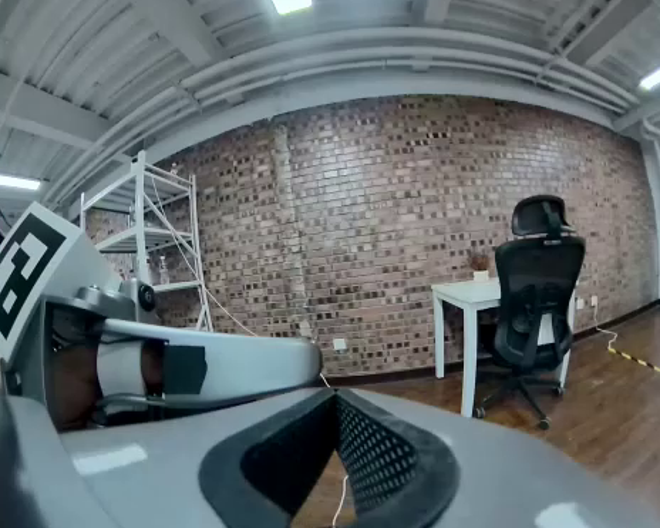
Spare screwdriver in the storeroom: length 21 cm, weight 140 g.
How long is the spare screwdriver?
21 cm

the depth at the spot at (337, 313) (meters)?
approx. 1.62 m

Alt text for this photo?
A wide-angle view past grey robot parts shows a room with a brick wall, white shelving, a desk and an office chair.

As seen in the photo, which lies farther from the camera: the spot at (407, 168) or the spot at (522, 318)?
the spot at (407, 168)

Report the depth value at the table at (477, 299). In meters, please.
approx. 0.95 m

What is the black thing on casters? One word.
Chair

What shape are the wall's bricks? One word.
Rectangular

